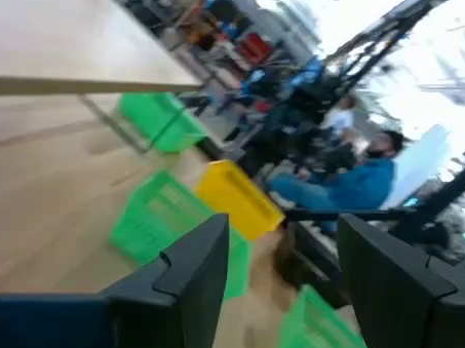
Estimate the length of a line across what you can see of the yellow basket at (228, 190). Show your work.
Actual size ≈ 14.4 cm
Edges: (206, 170), (268, 231)
Size in the image = √((268 - 206)² + (231 - 170)²) = 87 px
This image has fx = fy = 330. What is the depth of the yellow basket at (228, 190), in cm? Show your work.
Distance = focal length × actual size / size in the image = 330 × 14.4 / 87 = 54.6 cm
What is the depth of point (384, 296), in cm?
7.6
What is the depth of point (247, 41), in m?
3.23
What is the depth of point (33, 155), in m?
0.35
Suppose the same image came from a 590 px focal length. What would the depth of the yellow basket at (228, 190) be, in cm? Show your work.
Distance = focal length × actual size / size in the image = 590 × 14.4 / 87 = 97.7 cm
